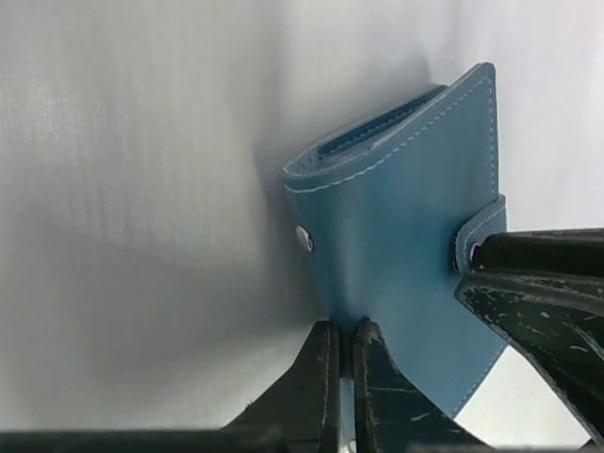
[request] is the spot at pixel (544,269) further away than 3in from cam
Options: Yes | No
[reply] Yes
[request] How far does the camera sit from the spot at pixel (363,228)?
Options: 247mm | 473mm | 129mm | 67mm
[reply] 129mm
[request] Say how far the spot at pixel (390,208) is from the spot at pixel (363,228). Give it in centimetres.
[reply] 1.0cm
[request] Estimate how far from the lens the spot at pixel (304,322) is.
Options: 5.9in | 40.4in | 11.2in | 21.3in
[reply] 5.9in
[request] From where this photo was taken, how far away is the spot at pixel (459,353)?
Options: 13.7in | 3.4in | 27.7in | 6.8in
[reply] 6.8in
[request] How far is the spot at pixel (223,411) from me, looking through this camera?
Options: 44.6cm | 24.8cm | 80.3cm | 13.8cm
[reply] 13.8cm
